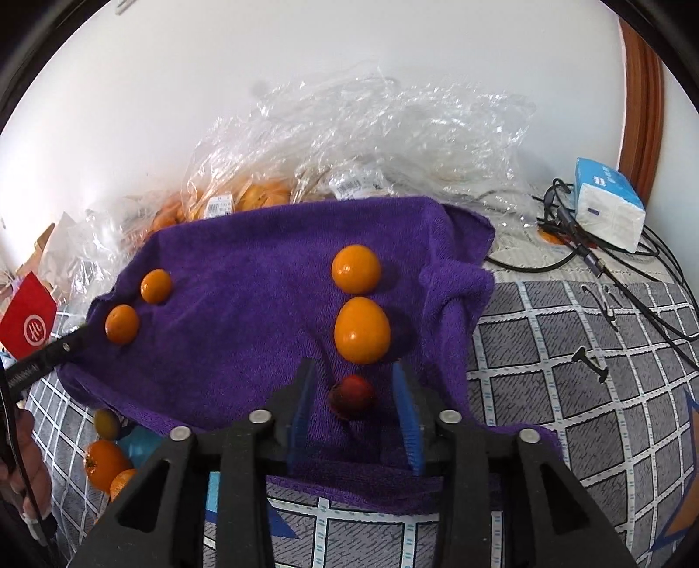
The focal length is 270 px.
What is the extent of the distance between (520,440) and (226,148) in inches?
15.60

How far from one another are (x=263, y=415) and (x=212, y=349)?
0.127m

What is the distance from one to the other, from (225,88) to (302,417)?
1.387 feet

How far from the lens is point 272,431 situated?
0.066 m

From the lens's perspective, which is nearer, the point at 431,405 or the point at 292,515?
the point at 431,405

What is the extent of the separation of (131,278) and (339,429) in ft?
0.896

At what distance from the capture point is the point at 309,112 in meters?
0.272

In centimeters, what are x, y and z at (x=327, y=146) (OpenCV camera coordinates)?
(-3.2, -17.4, 27.4)

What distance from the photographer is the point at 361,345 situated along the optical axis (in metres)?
0.136

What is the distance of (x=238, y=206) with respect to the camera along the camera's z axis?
277 mm

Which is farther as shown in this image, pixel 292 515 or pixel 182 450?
pixel 292 515

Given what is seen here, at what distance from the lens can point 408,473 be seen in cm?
8.3

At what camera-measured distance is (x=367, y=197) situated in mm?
220

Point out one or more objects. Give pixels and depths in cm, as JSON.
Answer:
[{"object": "purple towel", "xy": [245, 271], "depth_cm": 22.7}, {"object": "dark red fruit", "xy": [352, 396], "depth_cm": 12.0}]

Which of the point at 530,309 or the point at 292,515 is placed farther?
the point at 530,309

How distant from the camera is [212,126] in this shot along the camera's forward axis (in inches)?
12.13

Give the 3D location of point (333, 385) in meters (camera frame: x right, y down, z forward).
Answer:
(-0.012, 0.048, 0.143)

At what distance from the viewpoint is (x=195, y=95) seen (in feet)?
0.873
